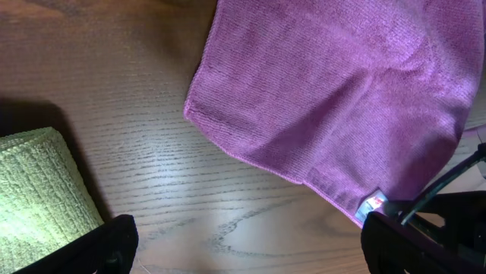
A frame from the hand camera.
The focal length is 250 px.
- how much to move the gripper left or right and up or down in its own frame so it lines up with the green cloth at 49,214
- left 5.3 inches and down 2.0 inches
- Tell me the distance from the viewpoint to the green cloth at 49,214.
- ~6.7 inches
